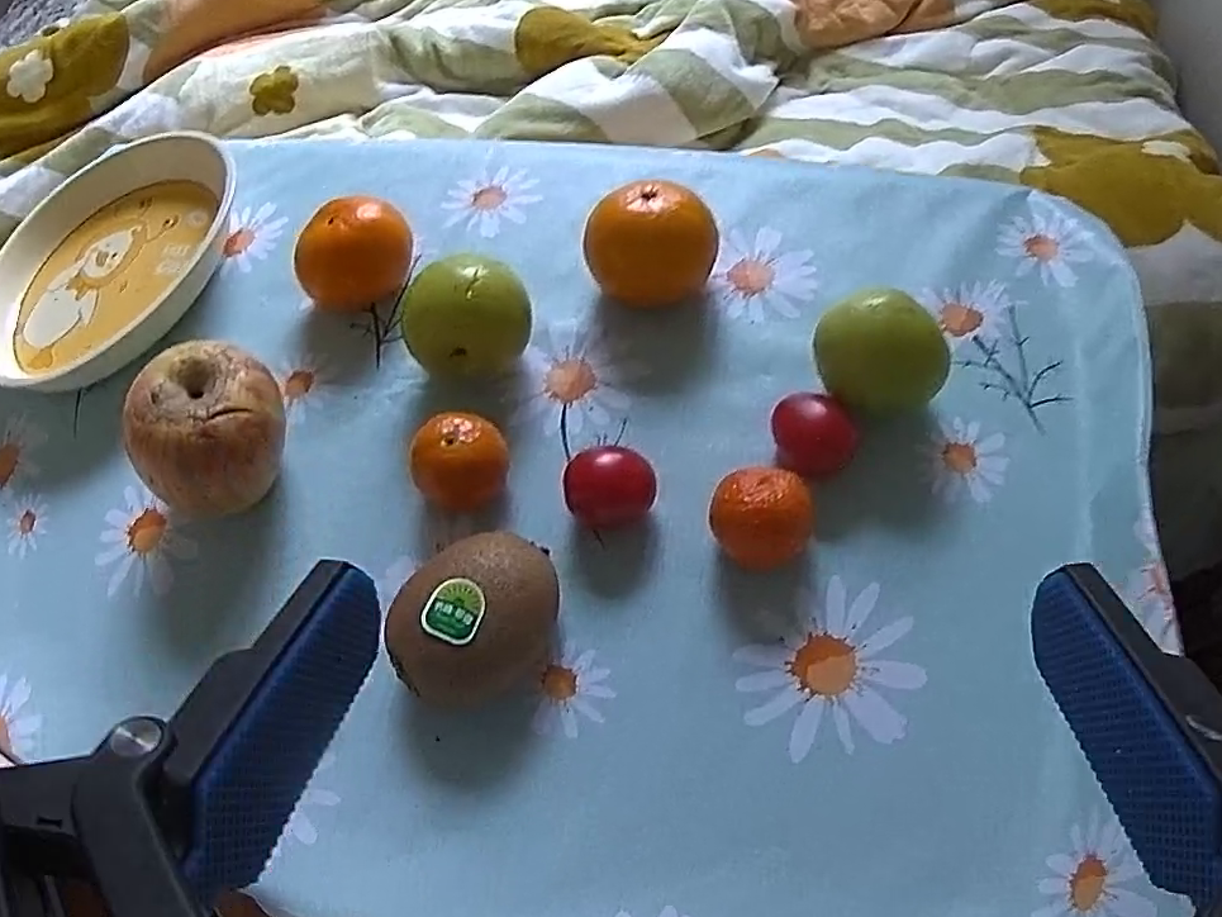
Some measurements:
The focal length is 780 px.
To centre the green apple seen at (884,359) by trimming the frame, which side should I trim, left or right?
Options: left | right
left

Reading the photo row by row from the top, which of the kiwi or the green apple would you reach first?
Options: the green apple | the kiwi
the green apple

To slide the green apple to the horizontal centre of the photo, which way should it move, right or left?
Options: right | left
left

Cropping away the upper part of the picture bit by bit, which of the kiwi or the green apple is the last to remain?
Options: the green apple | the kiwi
the kiwi

